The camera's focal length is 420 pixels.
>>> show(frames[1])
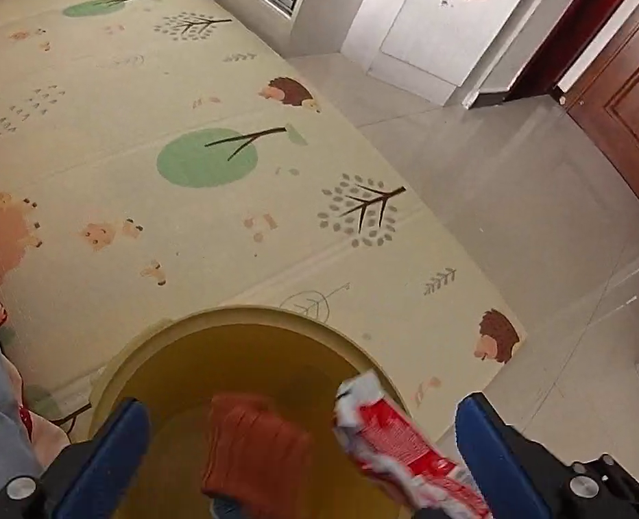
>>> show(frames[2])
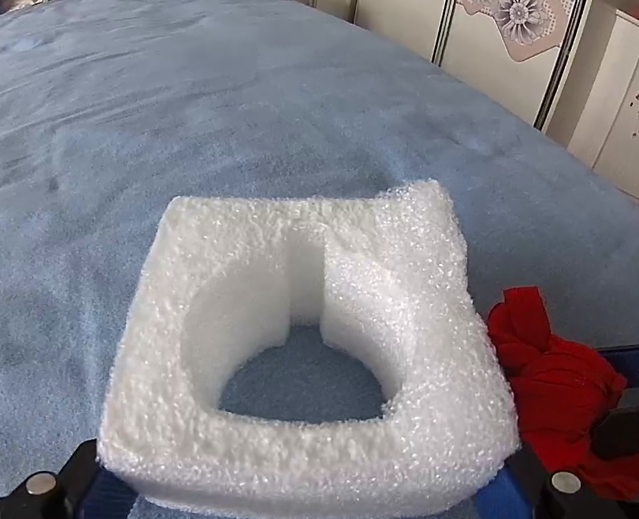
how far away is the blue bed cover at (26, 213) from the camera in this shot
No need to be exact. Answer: about 19 centimetres
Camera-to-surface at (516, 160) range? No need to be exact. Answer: about 31 centimetres
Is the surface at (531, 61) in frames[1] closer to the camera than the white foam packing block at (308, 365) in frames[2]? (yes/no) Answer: no
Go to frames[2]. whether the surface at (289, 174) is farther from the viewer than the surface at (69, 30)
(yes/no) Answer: no
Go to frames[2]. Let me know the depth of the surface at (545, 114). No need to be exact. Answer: about 127 centimetres
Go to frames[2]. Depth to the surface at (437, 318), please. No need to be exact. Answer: about 10 centimetres
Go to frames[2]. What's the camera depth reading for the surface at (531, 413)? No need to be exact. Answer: about 12 centimetres
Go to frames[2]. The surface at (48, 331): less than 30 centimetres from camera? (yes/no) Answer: yes
